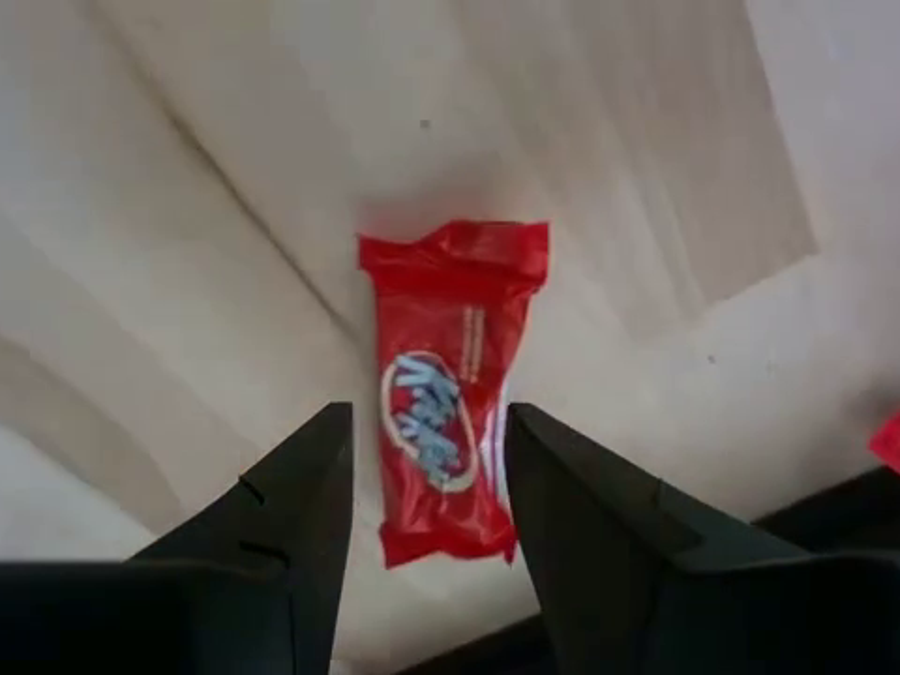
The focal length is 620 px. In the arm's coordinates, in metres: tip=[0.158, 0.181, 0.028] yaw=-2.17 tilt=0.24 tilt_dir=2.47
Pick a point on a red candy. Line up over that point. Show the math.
Red candy: pixel (458, 280)
Where the gripper would land: (441, 364)
Error right in the image ≈ 0.003 m
Error up in the image ≈ 0.018 m
Image right, in the arm's axes = (cos(yaw), sin(yaw)) = (cos(-2.17), sin(-2.17)) = (-0.564, -0.826)
Image up, in the arm's axes = (-sin(yaw), cos(yaw)) = (0.826, -0.564)
Move = error right × image right + error up × image up = 0.003 × (-0.564, -0.826) + 0.018 × (0.826, -0.564) = (0.013, -0.013) m
Target = tip + move = (0.158, 0.181) + (0.013, -0.013) = (0.171, 0.168) m
Distance to move = √(0.013² + (-0.013)²) = 0.018 m
Lined up to begin with (within 0.02 m)? 0.018 < 0.02, so yes
